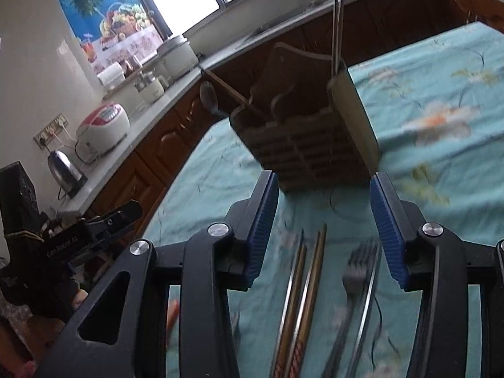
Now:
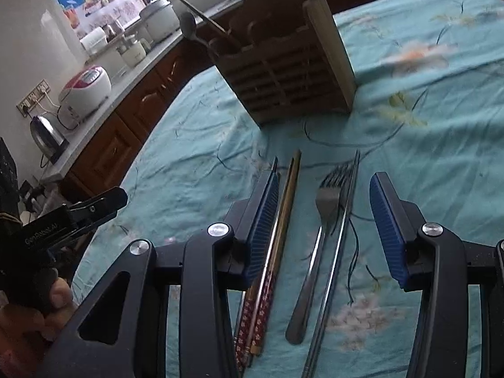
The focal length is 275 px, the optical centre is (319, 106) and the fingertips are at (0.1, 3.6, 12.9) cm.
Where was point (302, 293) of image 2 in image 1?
[330, 359]
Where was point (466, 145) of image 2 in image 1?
[486, 224]
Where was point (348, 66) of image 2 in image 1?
[371, 136]
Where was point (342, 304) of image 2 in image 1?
[366, 370]
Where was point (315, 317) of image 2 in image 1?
out of view
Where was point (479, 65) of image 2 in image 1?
[502, 133]
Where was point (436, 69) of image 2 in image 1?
[459, 137]
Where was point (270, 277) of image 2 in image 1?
[299, 345]
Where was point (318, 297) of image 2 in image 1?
[344, 364]
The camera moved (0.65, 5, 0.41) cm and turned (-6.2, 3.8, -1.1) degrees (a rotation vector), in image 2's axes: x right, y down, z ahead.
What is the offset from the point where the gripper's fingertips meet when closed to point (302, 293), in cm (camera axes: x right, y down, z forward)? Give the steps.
In image 1: (330, 359)
Lens distortion: too large to triangulate
Estimated depth: about 16.4 cm
Right of the camera: about -1.2 cm
Down from the camera: about 13.5 cm
From the fingertips = (right, down, depth) - fingertips = (-1.2, 13.5, 16.4) - (0.1, 3.6, 12.9) = (-1.3, 9.9, 3.5) cm
Between the fingers? no
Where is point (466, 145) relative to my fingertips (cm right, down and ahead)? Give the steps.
In image 1: (486, 224)
Lens distortion: too large to triangulate
Estimated depth: about 20.4 cm
Right of the camera: about 12.2 cm
Down from the camera: about 3.3 cm
From the fingertips = (right, down, depth) - fingertips = (12.2, 3.3, 20.4) - (0.1, 3.6, 12.9) = (12.1, -0.3, 7.5) cm
Between the fingers? no
